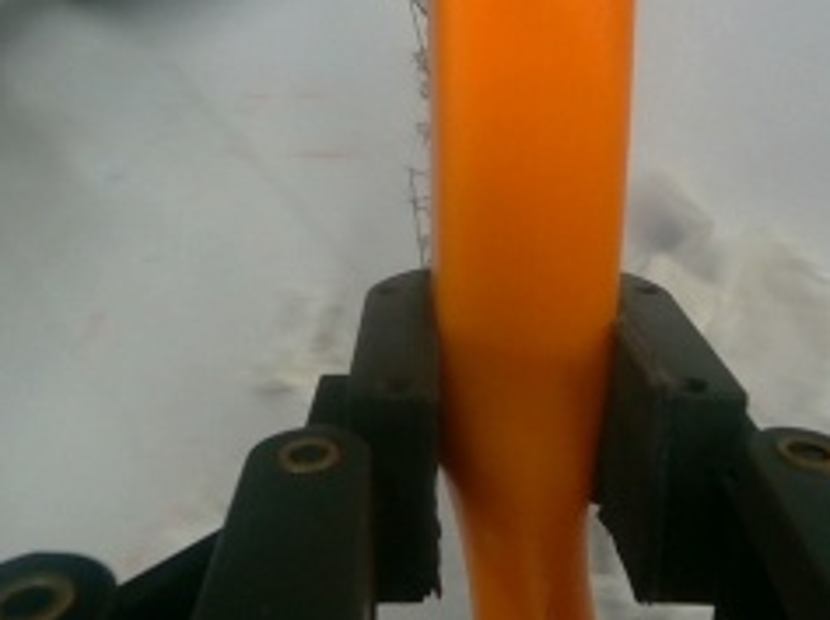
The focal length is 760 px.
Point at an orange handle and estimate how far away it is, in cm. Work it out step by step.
Position in the image: (534, 204)
Edge pixels: (432, 290), (618, 290)
Size in the image = 618 - 432 = 186 px
Real size ≈ 2.2 cm
Depth = focal length × real size / size in the image = 760 × 2.2 / 186 = 9.0 cm
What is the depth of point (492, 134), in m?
0.083
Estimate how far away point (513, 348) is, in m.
0.088
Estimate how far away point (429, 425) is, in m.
0.077
